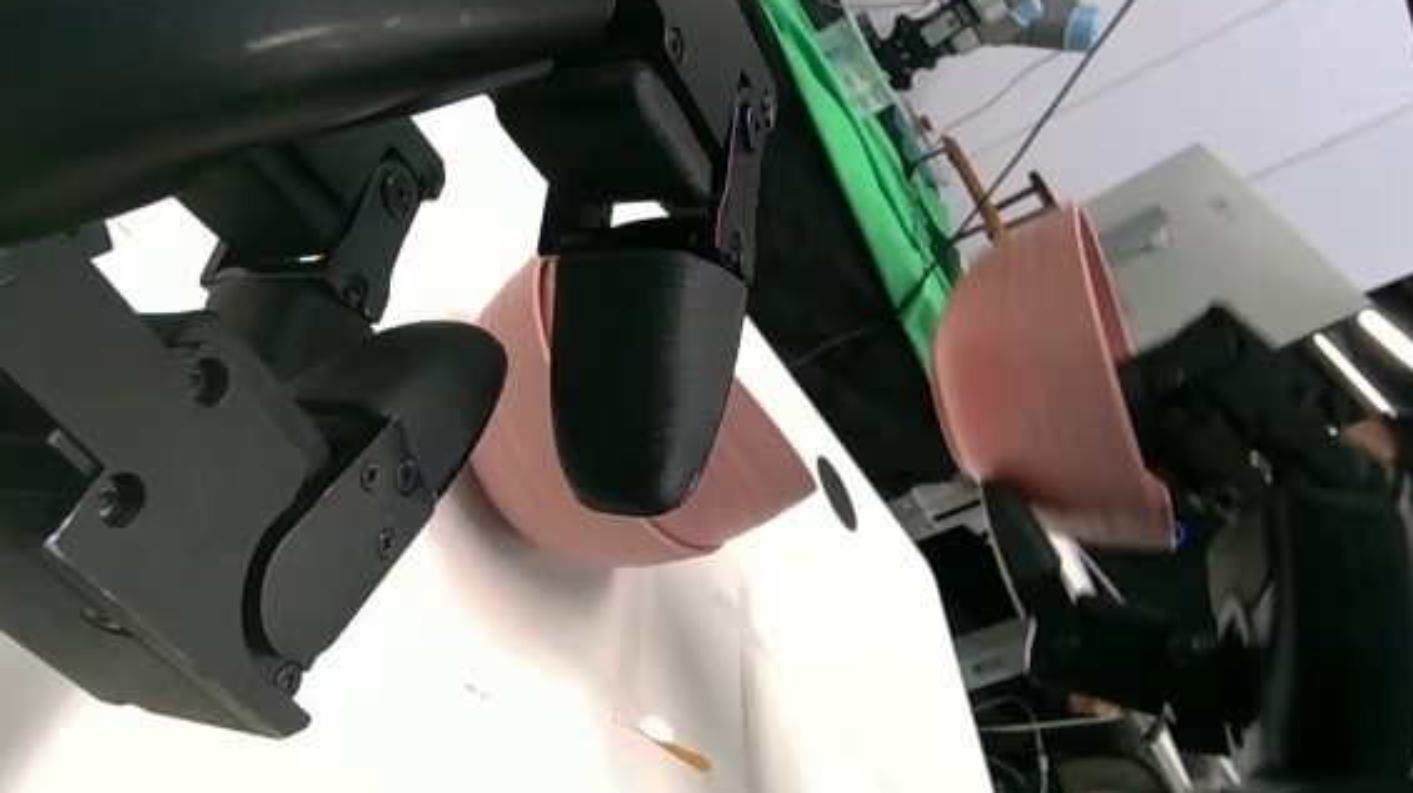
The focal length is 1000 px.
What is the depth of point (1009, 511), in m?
0.308
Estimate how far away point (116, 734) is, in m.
0.186
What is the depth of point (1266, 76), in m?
2.207
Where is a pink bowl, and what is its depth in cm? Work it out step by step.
Pixel: (1029, 343)
Edges: (1000, 247), (1074, 535)
Span in the image = √((1074 − 1000)² + (535 − 247)²) = 297 px
Physical span ≈ 10.0 cm
Distance from the camera = focal length × physical span / span in the image = 1000 × 10.0 / 297 = 33.7 cm
